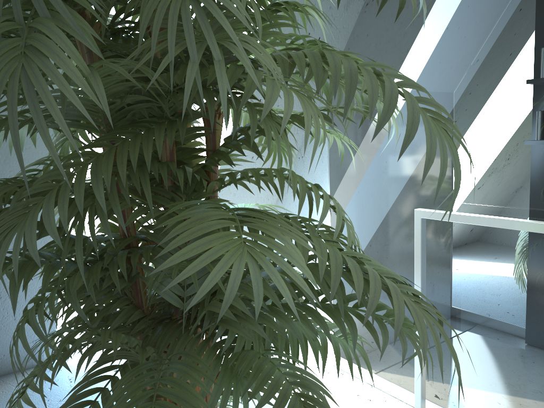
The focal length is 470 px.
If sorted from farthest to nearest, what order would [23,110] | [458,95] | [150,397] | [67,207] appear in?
[458,95] > [150,397] > [23,110] > [67,207]

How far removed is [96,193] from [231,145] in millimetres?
226

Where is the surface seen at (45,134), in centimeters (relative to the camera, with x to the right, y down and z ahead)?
(-20, -6, 42)

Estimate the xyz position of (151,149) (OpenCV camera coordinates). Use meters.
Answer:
(-0.17, -0.08, 0.68)

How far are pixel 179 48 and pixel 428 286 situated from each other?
164 centimetres

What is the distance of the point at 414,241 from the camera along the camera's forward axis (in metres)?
1.88

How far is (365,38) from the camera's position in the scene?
1.96m

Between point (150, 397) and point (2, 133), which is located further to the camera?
point (2, 133)

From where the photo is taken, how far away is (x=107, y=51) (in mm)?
834

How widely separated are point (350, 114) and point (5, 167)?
1.40 metres

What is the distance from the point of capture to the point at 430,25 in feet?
5.61

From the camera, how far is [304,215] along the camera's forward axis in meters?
2.41

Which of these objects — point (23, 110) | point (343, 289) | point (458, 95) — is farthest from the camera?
point (458, 95)

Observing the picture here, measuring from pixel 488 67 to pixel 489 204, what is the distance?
456mm

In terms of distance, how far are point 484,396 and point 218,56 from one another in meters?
1.72

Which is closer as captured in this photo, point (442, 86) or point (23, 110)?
point (23, 110)

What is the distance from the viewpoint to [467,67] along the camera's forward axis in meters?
1.61

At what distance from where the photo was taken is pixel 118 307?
0.78 metres

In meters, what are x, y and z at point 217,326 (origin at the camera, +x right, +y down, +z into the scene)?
(-0.09, 0.21, 0.79)

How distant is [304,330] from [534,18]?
4.07 ft

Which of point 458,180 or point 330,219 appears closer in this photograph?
point 458,180

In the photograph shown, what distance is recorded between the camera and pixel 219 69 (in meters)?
0.43

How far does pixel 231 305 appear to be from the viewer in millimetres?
726
